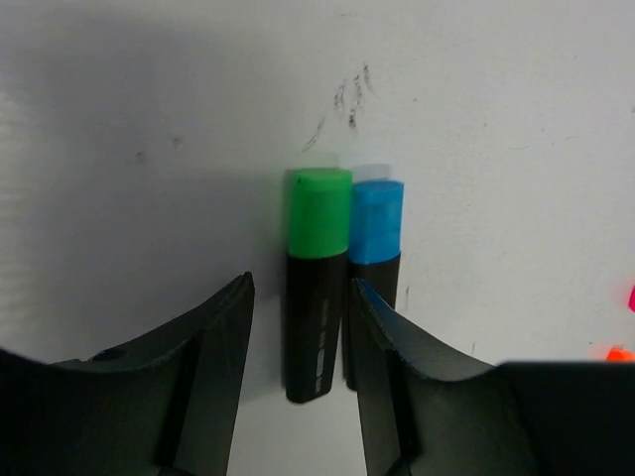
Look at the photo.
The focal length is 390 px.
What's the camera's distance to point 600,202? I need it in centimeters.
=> roughly 29.2 cm
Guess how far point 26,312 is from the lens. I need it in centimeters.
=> roughly 12.1 cm
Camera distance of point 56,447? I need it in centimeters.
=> roughly 4.3 cm
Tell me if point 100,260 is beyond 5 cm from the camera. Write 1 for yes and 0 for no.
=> 1
